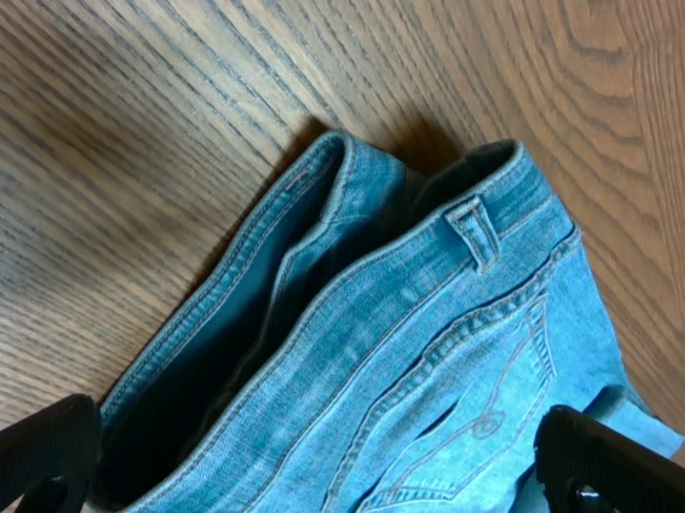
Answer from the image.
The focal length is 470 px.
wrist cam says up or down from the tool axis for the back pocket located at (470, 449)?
down
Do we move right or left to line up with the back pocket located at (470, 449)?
right
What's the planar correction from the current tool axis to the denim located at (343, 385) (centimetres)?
right 0.9 cm / down 5.0 cm
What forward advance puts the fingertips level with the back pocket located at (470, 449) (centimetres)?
13.7 cm
